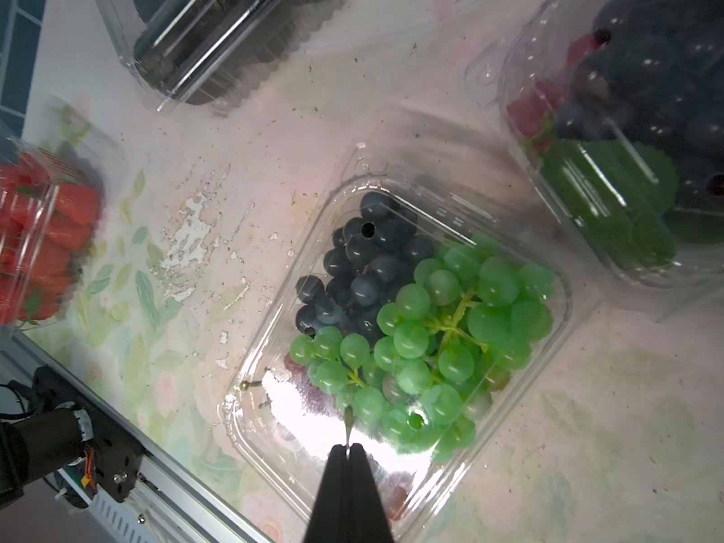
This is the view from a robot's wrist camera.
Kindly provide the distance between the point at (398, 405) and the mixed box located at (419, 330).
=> 41 mm
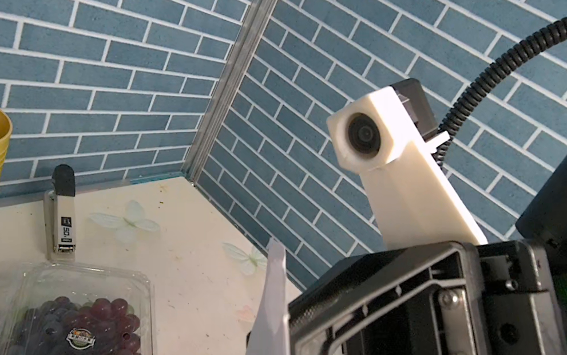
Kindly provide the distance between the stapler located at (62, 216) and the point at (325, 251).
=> 476 mm
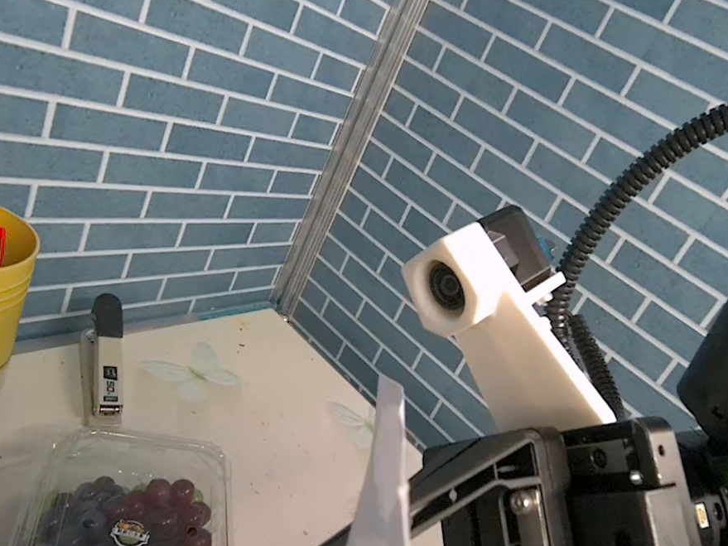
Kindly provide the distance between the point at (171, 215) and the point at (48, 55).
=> 231 mm
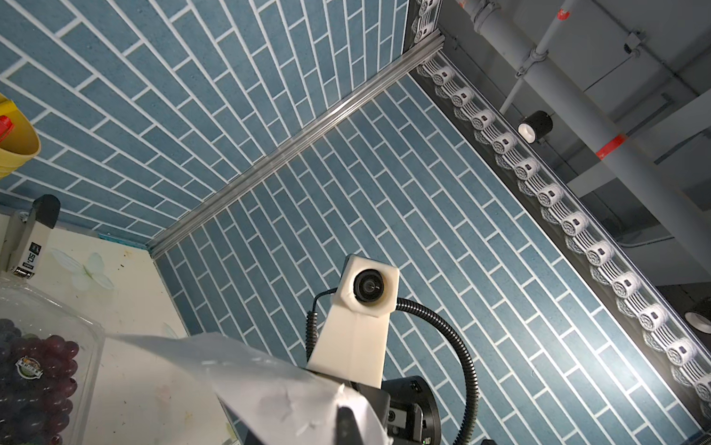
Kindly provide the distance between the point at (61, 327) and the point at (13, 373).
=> 87 mm
